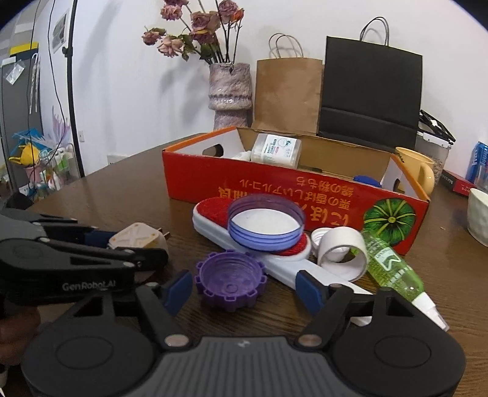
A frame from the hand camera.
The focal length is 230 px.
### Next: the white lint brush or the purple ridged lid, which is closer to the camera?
the purple ridged lid

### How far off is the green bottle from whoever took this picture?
0.160 m

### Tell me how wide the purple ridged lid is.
0.052 m

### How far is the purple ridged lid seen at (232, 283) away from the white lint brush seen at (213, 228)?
0.065 m

